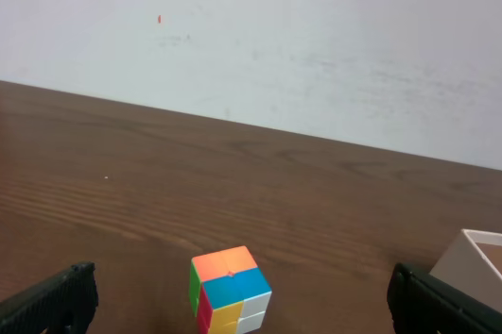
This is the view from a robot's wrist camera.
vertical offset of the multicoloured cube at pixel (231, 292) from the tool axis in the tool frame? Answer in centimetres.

10.7 down

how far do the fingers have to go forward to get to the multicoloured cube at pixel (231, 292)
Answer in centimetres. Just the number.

9.1

